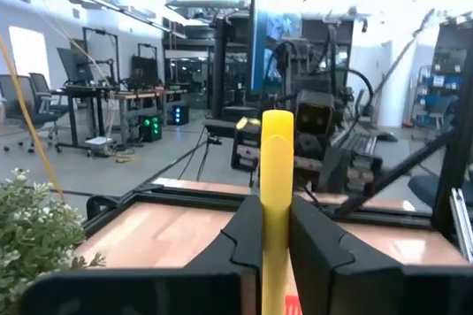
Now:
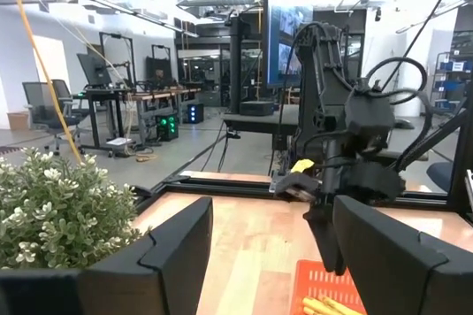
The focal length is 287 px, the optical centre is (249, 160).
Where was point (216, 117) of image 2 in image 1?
[201, 119]
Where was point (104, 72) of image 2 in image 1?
[86, 69]
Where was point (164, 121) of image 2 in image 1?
[147, 122]
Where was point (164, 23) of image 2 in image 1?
[151, 22]
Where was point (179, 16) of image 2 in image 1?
[168, 16]
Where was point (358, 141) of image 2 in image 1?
moved
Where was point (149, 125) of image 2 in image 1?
[132, 125]
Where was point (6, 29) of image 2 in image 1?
out of view
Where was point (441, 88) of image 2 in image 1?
[422, 101]
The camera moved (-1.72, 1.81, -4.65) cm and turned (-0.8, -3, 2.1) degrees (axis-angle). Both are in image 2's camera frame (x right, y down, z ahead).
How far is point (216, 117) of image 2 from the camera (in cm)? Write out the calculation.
Match in image 1: (201, 119)
Lens distortion: small
Without the rotation = (201, 119) rotated by (0.8, 3, -2.1) degrees = (215, 117)
Shift in x = 215 - 216 = -1 px, too small to triangulate
Depth ≈ 585.3 cm
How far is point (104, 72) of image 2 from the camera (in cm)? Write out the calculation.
Match in image 1: (86, 69)
Lens distortion: small
Without the rotation = (86, 69) rotated by (0.8, 3, -2.1) degrees = (101, 73)
Shift in x = 101 - 104 = -3 px, too small to triangulate
Depth ≈ 398.6 cm
